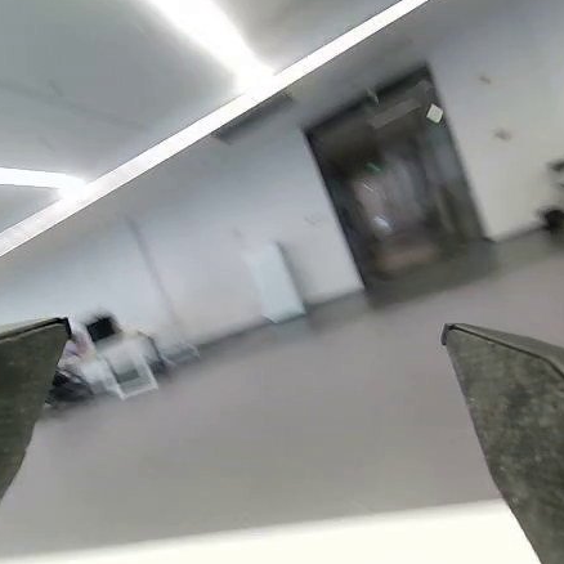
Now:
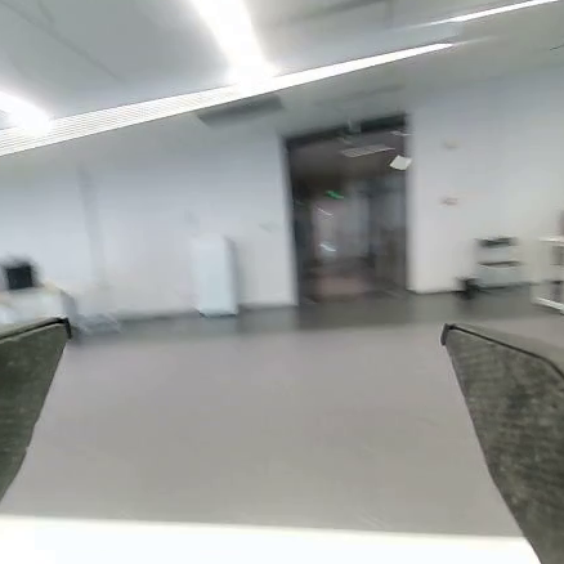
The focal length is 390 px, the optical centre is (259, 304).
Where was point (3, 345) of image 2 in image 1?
on the gripper
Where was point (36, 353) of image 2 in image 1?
on the gripper
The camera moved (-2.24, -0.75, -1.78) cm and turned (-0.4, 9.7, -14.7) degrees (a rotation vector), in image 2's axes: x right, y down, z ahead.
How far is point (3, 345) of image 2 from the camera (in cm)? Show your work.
In image 1: it moves with the camera, so can't triangulate
Depth ≈ 7.2 cm
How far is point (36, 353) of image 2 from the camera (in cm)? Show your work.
In image 1: it moves with the camera, so can't triangulate
Depth ≈ 8.4 cm
